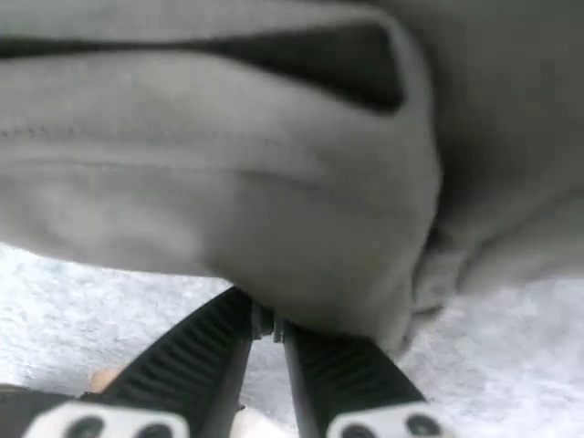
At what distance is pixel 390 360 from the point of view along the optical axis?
0.304 feet

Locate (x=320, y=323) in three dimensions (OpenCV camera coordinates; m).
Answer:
(0.005, 0.029, 0.113)

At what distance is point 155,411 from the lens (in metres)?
0.077

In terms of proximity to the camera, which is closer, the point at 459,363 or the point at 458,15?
the point at 458,15

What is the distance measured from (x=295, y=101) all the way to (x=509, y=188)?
47 millimetres

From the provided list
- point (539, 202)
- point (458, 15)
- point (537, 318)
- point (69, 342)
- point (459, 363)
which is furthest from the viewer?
point (69, 342)

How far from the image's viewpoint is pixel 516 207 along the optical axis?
0.087 metres

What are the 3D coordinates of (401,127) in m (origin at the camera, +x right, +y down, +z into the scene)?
(0.019, -0.018, 0.078)

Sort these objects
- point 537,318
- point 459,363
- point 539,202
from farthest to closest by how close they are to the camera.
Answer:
1. point 459,363
2. point 537,318
3. point 539,202

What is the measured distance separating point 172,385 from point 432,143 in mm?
72

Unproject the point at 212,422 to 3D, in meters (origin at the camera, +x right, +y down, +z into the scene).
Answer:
(-0.017, 0.040, 0.080)

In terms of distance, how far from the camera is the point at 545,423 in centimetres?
16.1

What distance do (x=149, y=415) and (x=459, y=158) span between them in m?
0.075

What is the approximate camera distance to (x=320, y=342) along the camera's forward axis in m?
0.102

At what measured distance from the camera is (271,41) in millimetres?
75

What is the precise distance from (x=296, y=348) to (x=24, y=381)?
222mm

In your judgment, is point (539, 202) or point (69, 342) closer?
point (539, 202)

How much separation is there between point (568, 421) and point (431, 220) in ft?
0.412

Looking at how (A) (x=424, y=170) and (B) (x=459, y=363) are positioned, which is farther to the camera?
(B) (x=459, y=363)

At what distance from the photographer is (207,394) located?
84 millimetres

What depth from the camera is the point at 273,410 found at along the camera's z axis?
0.193m

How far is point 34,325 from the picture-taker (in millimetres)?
179
